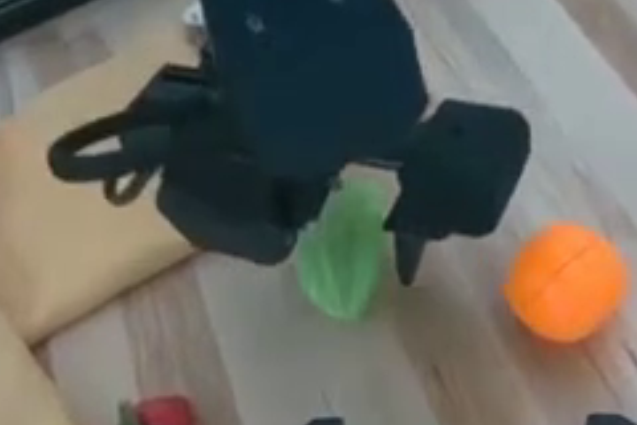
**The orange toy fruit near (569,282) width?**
51 mm.

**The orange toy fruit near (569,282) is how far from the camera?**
373 mm.

